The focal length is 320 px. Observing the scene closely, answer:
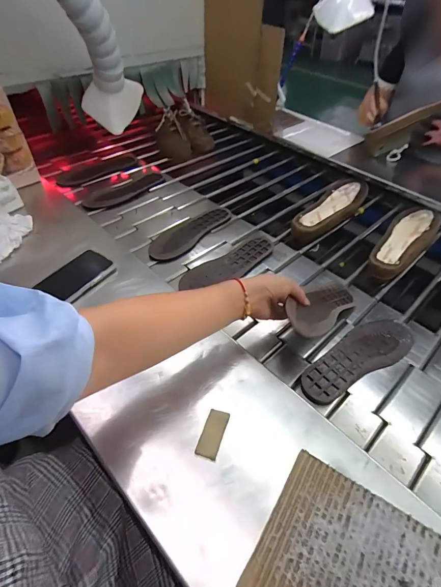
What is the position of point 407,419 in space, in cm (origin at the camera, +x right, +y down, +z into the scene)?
(28.4, 19.1, 48.8)

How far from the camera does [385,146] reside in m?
1.024

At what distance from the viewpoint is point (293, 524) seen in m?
0.351

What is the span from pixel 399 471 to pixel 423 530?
0.089 m

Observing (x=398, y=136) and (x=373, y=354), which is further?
(x=398, y=136)

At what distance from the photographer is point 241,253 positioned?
2.388 ft

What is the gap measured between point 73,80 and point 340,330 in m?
1.014

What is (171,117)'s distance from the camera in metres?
1.121

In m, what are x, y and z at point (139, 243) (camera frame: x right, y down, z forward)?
(-0.190, -0.117, 0.752)

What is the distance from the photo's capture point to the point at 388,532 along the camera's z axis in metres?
0.349

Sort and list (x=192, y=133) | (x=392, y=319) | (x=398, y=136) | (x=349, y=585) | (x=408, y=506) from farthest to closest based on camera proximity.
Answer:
(x=192, y=133) → (x=398, y=136) → (x=392, y=319) → (x=408, y=506) → (x=349, y=585)

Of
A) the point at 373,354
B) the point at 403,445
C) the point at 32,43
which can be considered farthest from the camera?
the point at 32,43

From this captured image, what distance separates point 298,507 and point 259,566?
2.80 inches

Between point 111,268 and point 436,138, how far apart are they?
107.7 cm

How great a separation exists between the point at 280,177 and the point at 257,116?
308 millimetres

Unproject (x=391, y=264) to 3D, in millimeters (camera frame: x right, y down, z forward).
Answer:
(362, -61, 683)

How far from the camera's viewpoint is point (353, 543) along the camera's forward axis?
0.342m

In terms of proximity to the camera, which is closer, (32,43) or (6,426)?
(6,426)

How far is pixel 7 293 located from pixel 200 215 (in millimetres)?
602

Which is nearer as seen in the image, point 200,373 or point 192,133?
point 200,373

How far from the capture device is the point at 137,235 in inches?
30.68

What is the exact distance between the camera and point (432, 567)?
329 millimetres

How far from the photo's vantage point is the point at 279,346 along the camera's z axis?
1.872ft
